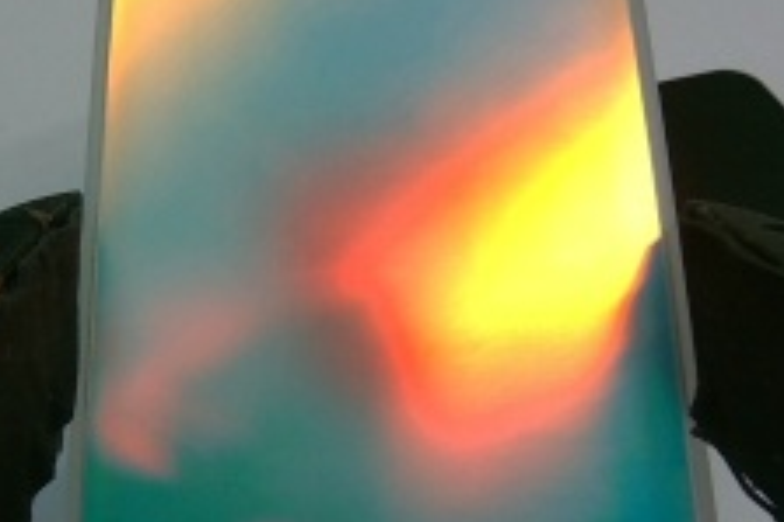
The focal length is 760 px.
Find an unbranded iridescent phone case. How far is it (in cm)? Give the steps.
Pixel: (386, 453)
Endpoints: (92, 217), (670, 217)
Size in pixels = 670 - 92 = 578 px
Real size ≈ 6.6 cm
Distance from the camera = focal length * real size / size in pixels = 760 * 6.6 / 578 = 8.7 cm
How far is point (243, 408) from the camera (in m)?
0.083
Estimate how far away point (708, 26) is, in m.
0.275
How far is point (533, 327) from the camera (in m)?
0.083
